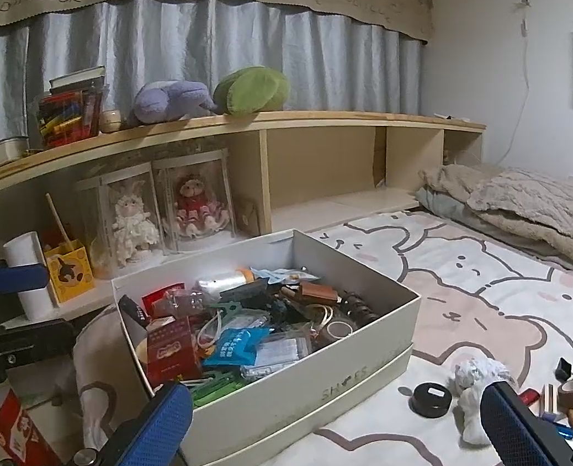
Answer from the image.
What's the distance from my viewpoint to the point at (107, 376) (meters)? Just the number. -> 0.409
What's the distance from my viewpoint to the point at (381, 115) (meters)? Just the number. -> 0.866
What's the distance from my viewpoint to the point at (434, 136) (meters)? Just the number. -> 1.081
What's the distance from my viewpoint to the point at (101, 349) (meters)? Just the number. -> 0.466
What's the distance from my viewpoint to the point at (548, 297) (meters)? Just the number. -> 0.547
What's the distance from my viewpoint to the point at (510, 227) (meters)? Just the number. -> 0.796
